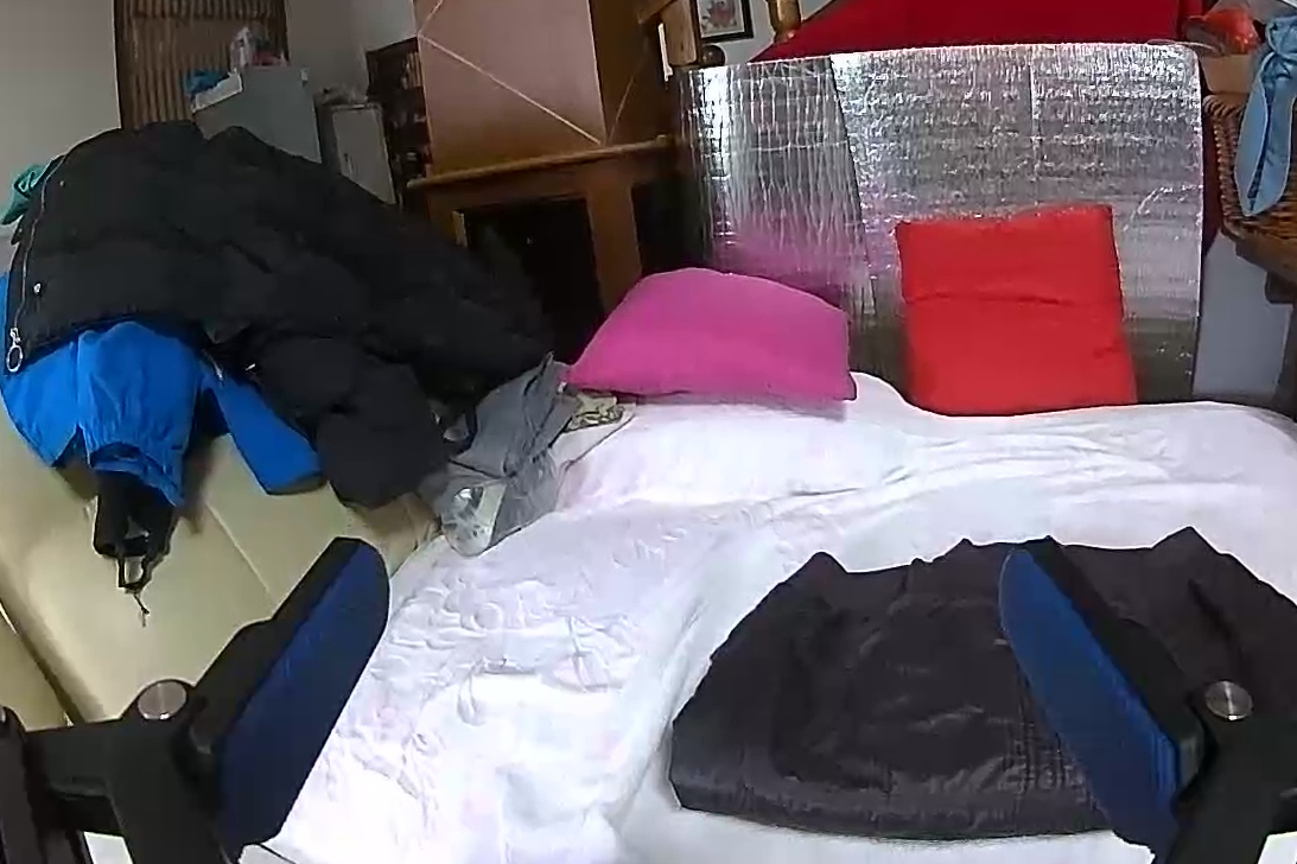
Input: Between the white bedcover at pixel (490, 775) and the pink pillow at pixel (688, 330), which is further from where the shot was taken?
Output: pink pillow
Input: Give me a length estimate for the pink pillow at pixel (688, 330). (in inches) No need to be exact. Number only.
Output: 14
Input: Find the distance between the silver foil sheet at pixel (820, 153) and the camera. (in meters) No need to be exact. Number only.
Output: 1.29
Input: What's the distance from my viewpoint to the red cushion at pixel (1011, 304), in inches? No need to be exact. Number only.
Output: 44
